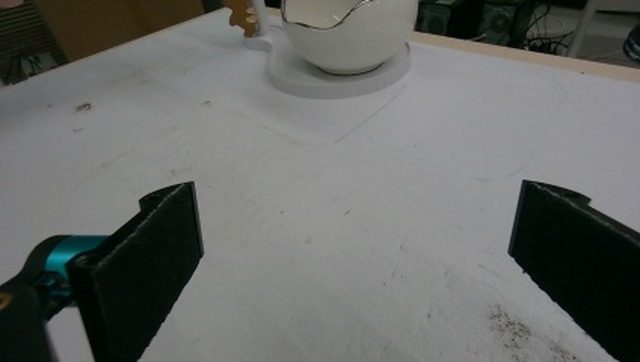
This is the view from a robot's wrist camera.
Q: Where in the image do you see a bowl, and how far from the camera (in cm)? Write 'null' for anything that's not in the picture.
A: (350, 38), 28.8 centimetres
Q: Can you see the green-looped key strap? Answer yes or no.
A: No.
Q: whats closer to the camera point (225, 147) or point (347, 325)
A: Point (347, 325) is nearer.
